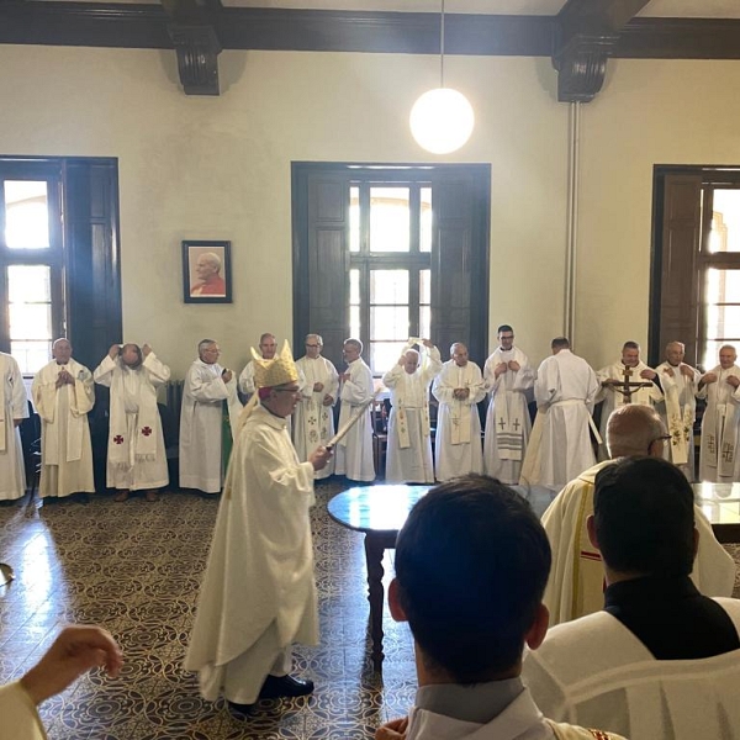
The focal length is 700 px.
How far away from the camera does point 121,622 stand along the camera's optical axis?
163 inches

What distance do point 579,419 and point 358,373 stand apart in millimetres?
2434

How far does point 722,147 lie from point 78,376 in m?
7.88

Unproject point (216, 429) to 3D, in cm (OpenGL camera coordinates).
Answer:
(-166, -65, -753)

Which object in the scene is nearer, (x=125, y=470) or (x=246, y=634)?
(x=246, y=634)

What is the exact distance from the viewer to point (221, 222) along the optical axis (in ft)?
26.6

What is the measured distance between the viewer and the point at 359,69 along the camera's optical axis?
813 centimetres

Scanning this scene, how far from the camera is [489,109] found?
8.27 meters

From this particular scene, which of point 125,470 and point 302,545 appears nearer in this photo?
point 302,545

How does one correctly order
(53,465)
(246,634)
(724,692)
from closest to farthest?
(724,692)
(246,634)
(53,465)

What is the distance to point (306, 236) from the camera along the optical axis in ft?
27.6

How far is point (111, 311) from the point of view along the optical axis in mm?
8203

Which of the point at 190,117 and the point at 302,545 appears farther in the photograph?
the point at 190,117

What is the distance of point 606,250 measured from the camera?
8.44 m

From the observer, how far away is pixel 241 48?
7.98 m

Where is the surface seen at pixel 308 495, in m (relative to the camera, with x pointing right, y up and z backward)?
(-0.28, -0.58, -3.22)

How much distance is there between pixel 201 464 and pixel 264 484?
181 inches

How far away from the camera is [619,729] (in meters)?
1.28

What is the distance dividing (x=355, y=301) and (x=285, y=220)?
4.30ft

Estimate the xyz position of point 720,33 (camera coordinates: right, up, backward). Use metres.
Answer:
(4.05, 3.88, -8.05)

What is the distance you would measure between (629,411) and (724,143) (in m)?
7.37

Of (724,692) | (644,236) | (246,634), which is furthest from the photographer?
(644,236)

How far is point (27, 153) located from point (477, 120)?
5.20m
